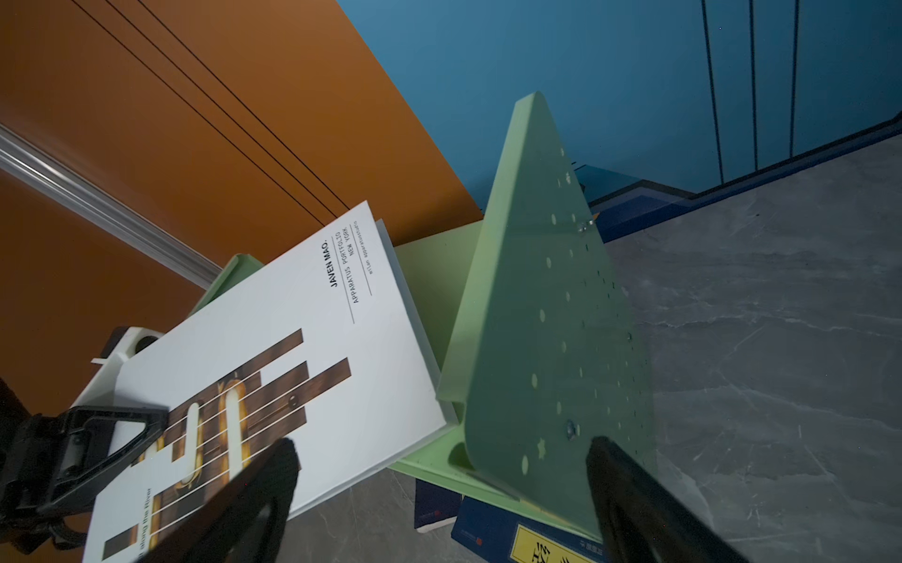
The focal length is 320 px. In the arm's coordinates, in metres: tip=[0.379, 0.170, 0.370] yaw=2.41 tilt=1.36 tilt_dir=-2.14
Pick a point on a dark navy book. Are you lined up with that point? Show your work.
Dark navy book: at (502, 536)
Going straight down, the gripper lands at: (455, 463)
Error right in the image ≈ -0.142 m (measured in the arm's xy plane; from this camera angle, the point appears right of the landing spot)
Error up in the image ≈ 0.040 m (measured in the arm's xy plane; from this camera angle, the point appears below the landing spot)
Image right, in the arm's axes = (cos(yaw), sin(yaw)) = (cos(2.41), sin(2.41)) = (-0.744, 0.668)
Image up, in the arm's axes = (-sin(yaw), cos(yaw)) = (-0.668, -0.744)
Move = error right · image right + error up · image up = -0.142 · (-0.744, 0.668) + 0.040 · (-0.668, -0.744) = (0.079, -0.125) m
Target = tip + move = (0.379, 0.170) + (0.079, -0.125) = (0.458, 0.045) m
Distance to move = √(0.079² + (-0.125)²) = 0.148 m
Lined up (within 0.02 m)? 0.148 ≥ 0.02, so no
